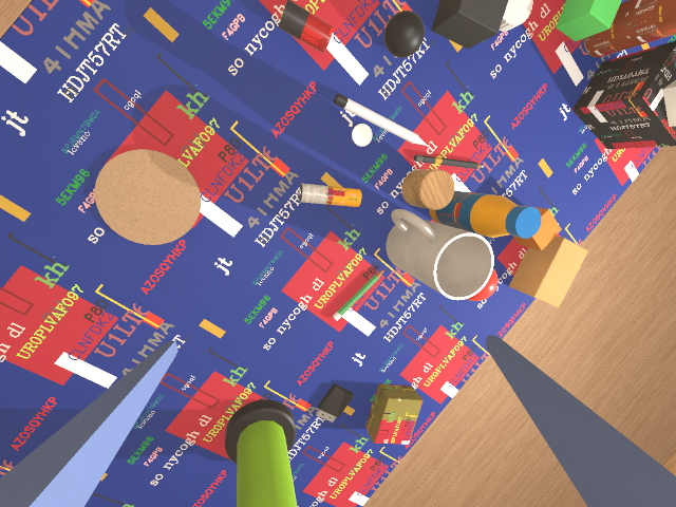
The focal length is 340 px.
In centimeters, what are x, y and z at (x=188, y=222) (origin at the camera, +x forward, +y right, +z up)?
(35.9, -16.0, 3.3)

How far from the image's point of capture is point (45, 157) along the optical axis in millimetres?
315

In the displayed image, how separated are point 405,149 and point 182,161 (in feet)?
0.834

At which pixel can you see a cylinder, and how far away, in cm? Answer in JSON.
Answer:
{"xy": [428, 189], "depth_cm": 38.1}

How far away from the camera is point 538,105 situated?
45.0 cm

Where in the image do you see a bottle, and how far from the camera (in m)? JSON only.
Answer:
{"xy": [488, 216], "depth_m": 0.342}

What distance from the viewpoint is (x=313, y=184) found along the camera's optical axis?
391mm

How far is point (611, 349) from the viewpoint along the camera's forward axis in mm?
2055

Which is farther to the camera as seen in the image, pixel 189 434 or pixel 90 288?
pixel 189 434

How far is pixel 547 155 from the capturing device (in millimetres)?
474

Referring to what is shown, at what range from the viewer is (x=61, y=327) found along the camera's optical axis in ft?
1.157

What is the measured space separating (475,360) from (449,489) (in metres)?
1.904

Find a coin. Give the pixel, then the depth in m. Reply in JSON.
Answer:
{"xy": [361, 134], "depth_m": 0.391}

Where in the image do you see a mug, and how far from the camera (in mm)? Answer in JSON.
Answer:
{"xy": [455, 262], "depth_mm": 403}

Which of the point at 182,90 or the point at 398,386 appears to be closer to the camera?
the point at 182,90

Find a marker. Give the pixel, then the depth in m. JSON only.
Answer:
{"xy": [377, 119], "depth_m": 0.383}

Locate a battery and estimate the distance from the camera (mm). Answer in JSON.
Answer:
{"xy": [330, 195], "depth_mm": 378}

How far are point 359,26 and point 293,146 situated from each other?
14.7 centimetres

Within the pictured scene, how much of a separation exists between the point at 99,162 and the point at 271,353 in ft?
0.919

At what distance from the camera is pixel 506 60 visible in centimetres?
42.2

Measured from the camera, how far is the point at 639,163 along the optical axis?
0.526m

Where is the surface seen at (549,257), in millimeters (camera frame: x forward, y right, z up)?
(466, 294, -5)
